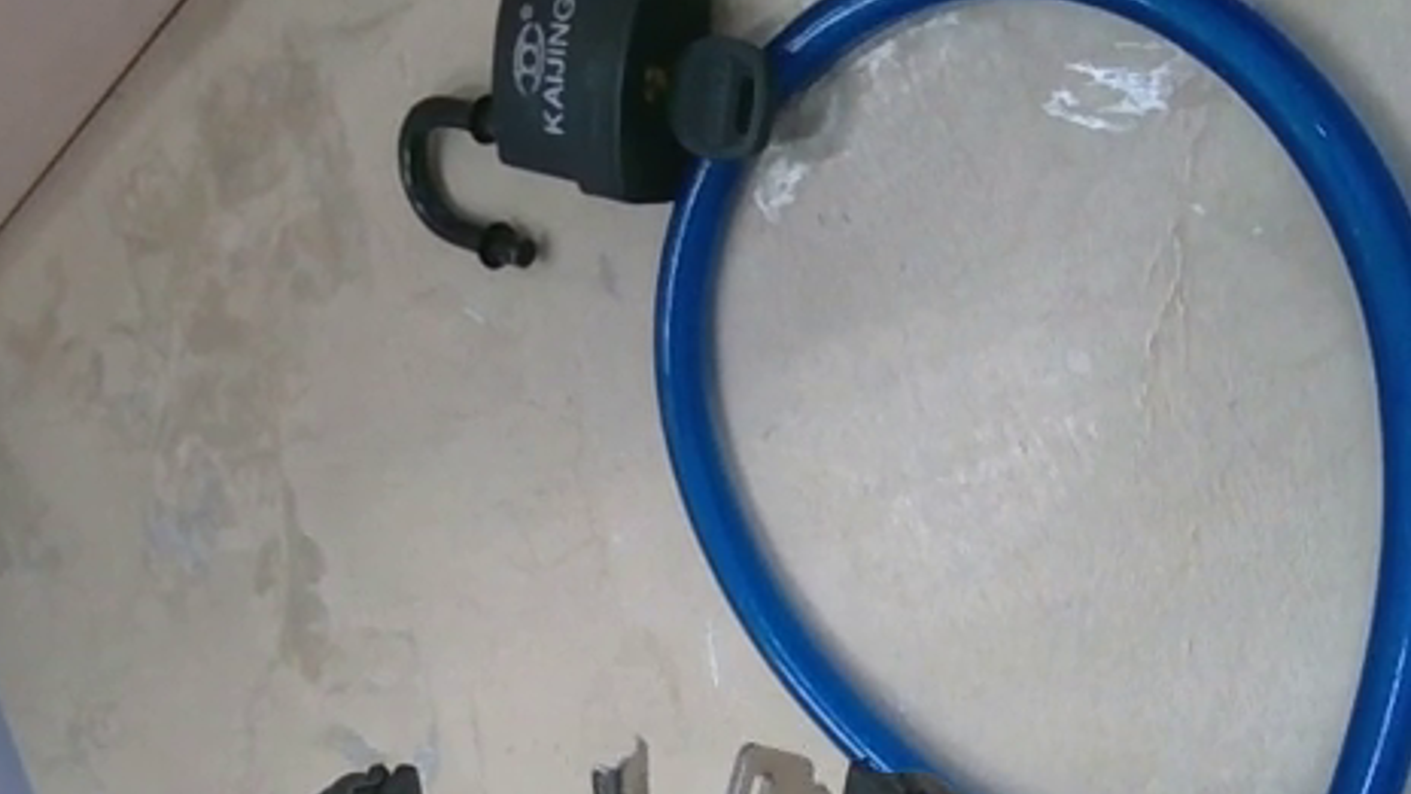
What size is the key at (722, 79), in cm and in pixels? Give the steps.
Real size ≈ 2.7 cm
Endpoints: (722, 34), (722, 159)
Apparent size = 159 - 34 = 125 px
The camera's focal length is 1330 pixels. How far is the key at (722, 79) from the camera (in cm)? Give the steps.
Depth = focal length * real size / apparent size = 1330 * 2.7 / 125 = 28.7 cm
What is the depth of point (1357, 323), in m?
0.244
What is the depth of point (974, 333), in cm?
29.2
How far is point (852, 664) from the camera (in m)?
0.335
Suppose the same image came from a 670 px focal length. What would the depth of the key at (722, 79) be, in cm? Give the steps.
Depth = focal length * real size / apparent size = 670 * 2.7 / 125 = 14.5 cm
